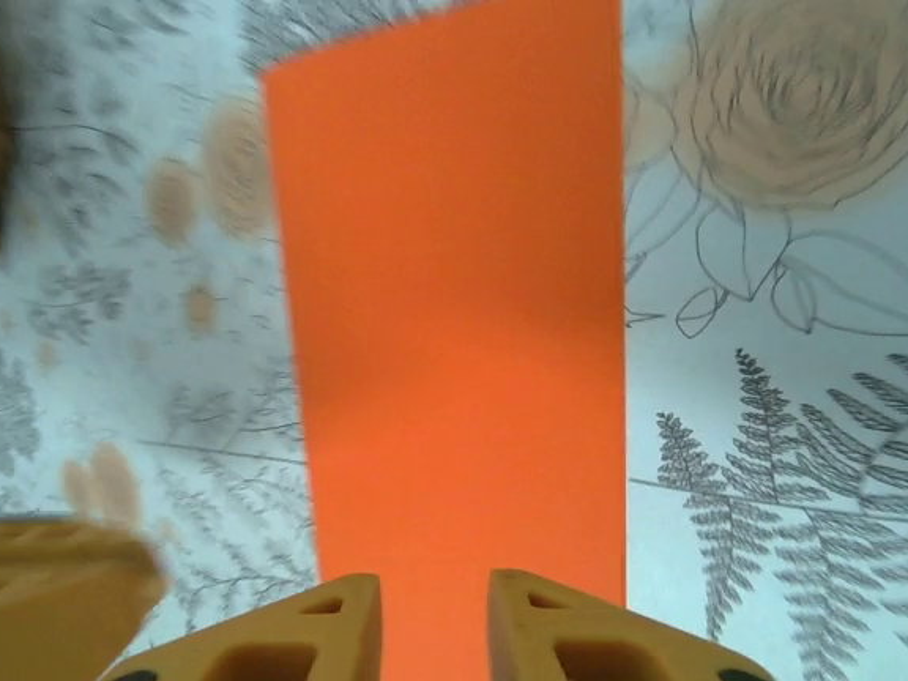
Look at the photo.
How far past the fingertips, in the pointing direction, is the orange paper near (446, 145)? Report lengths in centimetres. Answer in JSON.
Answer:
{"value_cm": 8.3}
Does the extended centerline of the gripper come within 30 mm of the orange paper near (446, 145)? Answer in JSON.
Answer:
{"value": false}
